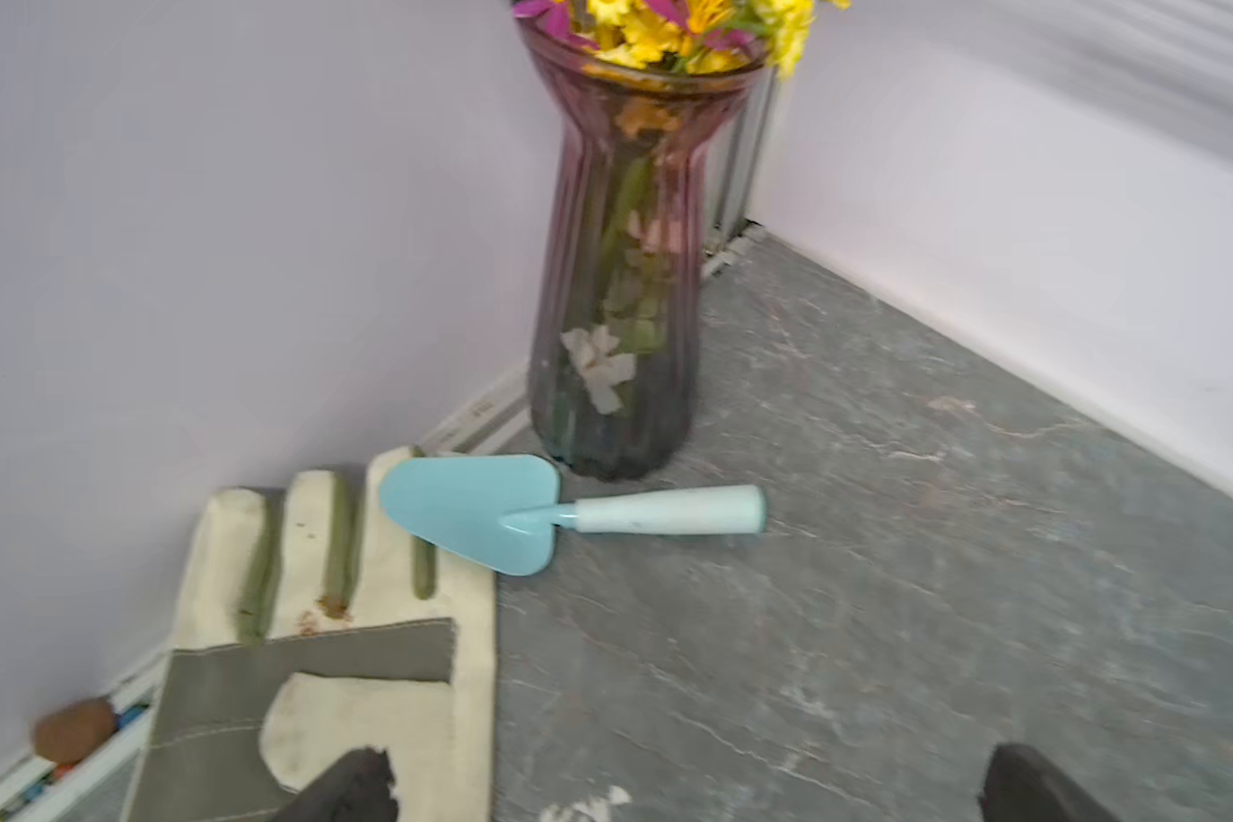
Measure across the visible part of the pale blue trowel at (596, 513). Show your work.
Real span ≈ 19.7 cm
Endpoints: (391, 518), (767, 509)
Span in the image = √((767 - 391)² + (518 - 509)²) = 376 px
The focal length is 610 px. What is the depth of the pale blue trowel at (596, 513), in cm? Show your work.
Distance = focal length × real span / span in the image = 610 × 19.7 / 376 = 32.0 cm
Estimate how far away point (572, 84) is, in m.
0.239
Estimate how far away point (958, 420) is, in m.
0.437
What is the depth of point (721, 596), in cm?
32.9
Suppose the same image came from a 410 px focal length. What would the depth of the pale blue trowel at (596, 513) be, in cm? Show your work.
Distance = focal length × real span / span in the image = 410 × 19.7 / 376 = 21.5 cm
